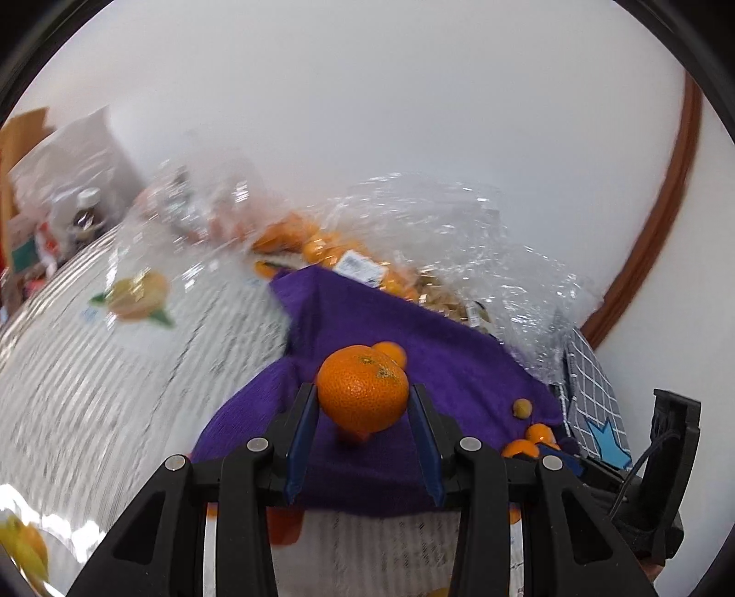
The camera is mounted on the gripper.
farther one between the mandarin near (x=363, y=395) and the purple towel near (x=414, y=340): The purple towel
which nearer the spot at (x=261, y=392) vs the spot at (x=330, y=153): The spot at (x=261, y=392)
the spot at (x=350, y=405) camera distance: 103 millimetres
